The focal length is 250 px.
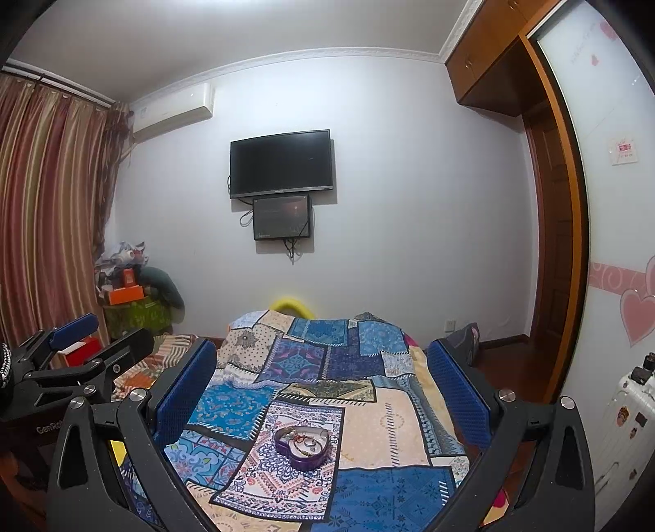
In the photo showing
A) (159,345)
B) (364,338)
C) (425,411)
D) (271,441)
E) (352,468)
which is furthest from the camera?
(159,345)

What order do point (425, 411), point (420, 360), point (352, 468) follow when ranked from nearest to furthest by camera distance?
point (352, 468), point (425, 411), point (420, 360)

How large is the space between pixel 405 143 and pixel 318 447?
184.1 cm

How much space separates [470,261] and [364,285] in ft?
2.796

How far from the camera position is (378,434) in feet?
1.392

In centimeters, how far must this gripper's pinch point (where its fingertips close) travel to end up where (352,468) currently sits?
36.6

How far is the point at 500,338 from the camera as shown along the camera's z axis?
1732mm

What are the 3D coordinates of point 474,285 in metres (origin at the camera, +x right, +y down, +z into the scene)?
(1.200, 0.119, 1.688)

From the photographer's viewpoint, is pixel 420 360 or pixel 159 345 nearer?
pixel 420 360

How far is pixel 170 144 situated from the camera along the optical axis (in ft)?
5.652

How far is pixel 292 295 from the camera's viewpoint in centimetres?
179.9

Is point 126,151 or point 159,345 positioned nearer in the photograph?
point 159,345

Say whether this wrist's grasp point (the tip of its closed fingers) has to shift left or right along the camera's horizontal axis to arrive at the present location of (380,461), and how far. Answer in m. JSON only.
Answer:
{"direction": "right", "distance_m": 0.107}

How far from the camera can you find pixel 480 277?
1674 mm

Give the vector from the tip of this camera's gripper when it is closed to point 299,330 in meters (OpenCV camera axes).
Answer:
(-0.087, 0.224, 0.953)

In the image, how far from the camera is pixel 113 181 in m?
1.725

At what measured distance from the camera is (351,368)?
82.6 centimetres

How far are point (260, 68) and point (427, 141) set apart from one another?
58.55 inches

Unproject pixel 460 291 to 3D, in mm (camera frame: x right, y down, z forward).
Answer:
(1075, 161, 1705)

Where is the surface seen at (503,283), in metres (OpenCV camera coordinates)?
(1.509, 0.106, 1.661)

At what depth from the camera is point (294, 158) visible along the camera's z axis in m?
1.595

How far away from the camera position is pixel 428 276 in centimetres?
170.9

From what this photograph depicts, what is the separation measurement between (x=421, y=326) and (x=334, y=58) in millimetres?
2268

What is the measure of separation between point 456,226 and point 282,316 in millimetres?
1377

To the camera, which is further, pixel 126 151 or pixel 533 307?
pixel 126 151

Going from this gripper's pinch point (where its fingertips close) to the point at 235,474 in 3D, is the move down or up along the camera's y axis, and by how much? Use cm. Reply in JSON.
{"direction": "down", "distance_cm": 31.5}

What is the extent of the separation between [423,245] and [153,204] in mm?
2212
